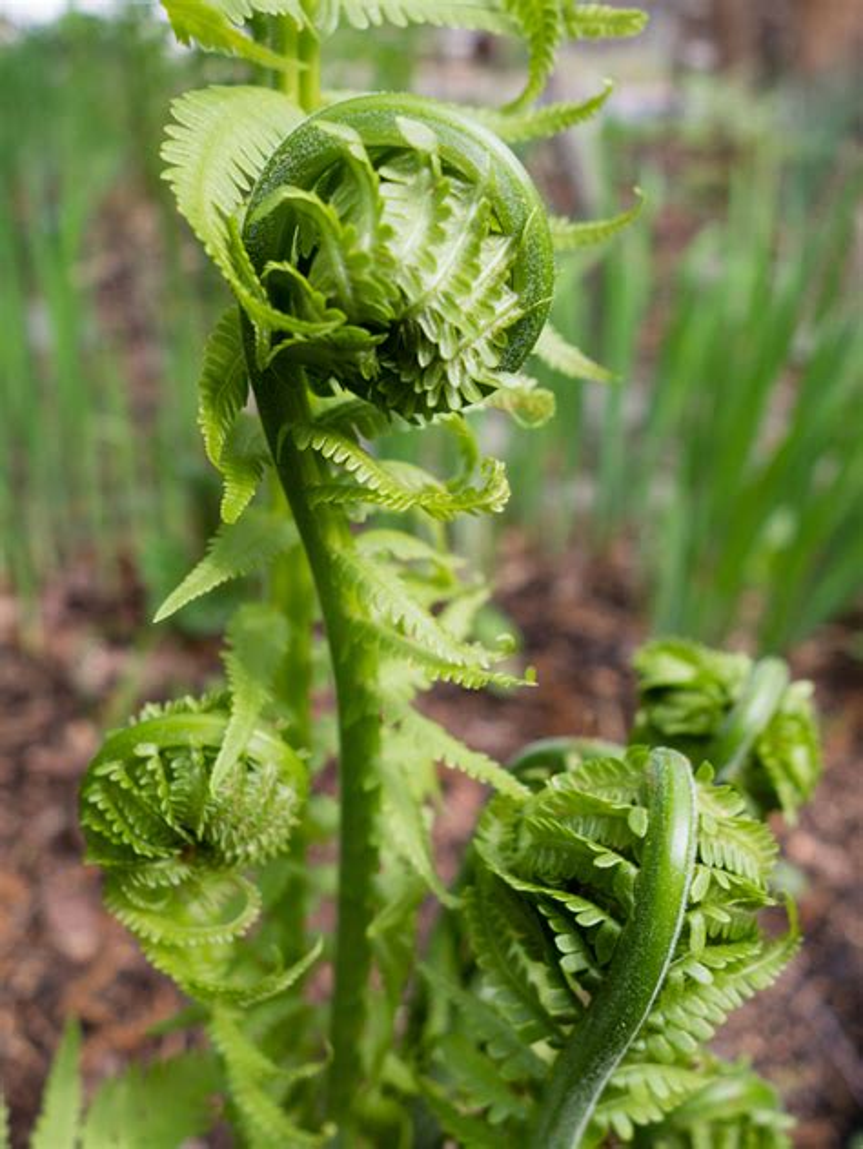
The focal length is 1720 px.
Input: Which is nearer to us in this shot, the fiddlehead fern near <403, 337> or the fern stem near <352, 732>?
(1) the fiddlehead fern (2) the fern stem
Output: (1) the fiddlehead fern
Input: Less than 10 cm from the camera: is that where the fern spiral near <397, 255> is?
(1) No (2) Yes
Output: (1) No
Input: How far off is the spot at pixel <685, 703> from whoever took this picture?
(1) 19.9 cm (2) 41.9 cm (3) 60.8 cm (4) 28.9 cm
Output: (4) 28.9 cm
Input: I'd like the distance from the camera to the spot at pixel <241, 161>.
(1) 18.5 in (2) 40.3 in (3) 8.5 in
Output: (3) 8.5 in
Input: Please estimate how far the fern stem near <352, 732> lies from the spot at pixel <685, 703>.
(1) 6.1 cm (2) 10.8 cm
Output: (1) 6.1 cm
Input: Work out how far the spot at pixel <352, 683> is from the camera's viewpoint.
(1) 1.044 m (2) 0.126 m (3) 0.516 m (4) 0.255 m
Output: (4) 0.255 m
